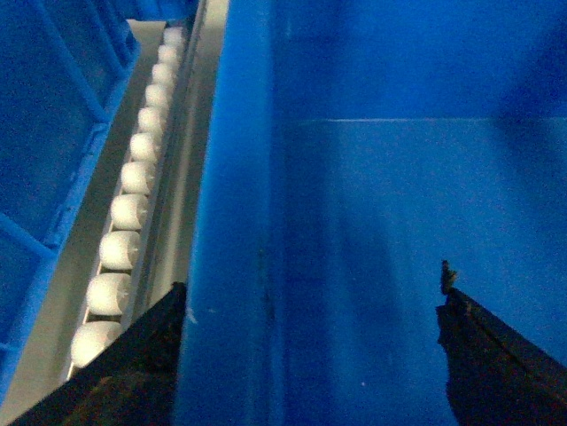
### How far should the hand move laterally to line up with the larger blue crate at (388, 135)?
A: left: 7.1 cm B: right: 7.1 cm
B

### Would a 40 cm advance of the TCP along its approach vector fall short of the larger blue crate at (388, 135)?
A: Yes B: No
B

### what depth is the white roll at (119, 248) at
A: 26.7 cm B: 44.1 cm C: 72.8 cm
A

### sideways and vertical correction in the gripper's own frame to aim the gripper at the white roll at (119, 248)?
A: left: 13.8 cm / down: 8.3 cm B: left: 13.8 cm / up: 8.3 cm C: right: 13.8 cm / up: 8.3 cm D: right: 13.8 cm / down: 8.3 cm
A

